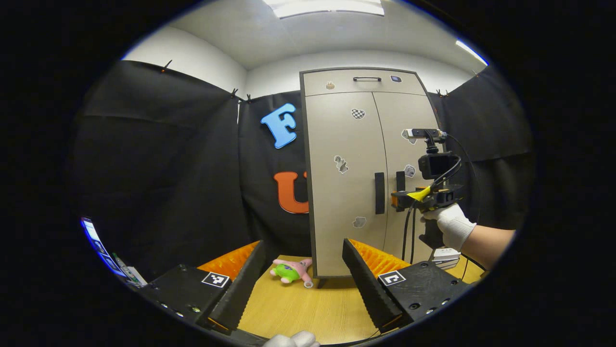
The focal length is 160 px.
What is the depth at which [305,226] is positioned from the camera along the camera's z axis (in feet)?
3.203

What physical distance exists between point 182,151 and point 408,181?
1.035 m

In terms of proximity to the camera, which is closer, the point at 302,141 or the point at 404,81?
the point at 404,81

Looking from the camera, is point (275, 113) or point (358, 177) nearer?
point (358, 177)

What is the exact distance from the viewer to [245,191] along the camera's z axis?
100.9 cm

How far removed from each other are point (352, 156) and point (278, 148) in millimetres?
637

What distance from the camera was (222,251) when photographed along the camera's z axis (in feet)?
2.424

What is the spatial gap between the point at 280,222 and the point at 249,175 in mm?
423

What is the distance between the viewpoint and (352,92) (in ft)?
1.514

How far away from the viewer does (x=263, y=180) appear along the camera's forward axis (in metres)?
1.000

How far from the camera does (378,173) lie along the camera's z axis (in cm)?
45.3

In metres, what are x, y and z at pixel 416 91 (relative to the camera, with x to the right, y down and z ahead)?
(0.425, -0.365, 0.398)

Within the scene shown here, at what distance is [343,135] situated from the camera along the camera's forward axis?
1.539 feet

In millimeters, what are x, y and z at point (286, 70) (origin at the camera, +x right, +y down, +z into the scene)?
(-230, -1354, 1374)

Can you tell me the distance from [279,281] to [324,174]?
0.644 m

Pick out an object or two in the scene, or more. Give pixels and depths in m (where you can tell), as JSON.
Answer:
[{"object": "black handle", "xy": [366, 78], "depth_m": 0.448}, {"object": "small white box", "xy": [445, 257]}, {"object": "tall beige shoe cabinet", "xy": [351, 144], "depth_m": 0.465}, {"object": "table", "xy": [308, 308]}]

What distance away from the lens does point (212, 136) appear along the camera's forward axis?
2.670 feet

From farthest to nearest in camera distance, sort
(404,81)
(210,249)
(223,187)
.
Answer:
(223,187)
(210,249)
(404,81)
